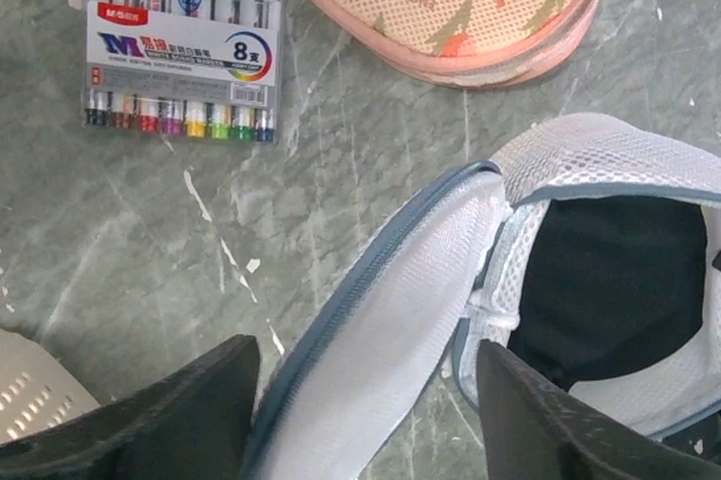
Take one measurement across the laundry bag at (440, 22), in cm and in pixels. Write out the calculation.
Real size ≈ 15.4 cm
Endpoints: (335, 22), (590, 22)
Size in pixels = 590 − 335 = 255 px
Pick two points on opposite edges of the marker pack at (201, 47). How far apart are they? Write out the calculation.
Real size ≈ 9.4 cm
Endpoints: (87, 44), (277, 50)
Size in pixels = √((277 − 87)² + (50 − 44)²) = 190 px
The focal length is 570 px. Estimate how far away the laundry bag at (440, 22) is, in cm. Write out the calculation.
Depth = focal length × real size / size in pixels = 570 × 15.4 / 255 = 34.4 cm
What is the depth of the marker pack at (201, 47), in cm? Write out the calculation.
Depth = focal length × real size / size in pixels = 570 × 9.4 / 190 = 28.2 cm
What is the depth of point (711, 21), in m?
0.41
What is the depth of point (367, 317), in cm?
15.2
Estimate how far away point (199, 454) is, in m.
0.10
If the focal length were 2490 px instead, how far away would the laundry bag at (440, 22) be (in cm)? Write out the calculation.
Depth = focal length × real size / size in pixels = 2490 × 15.4 / 255 = 150.4 cm
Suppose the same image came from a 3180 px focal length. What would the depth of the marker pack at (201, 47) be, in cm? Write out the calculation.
Depth = focal length × real size / size in pixels = 3180 × 9.4 / 190 = 157.3 cm
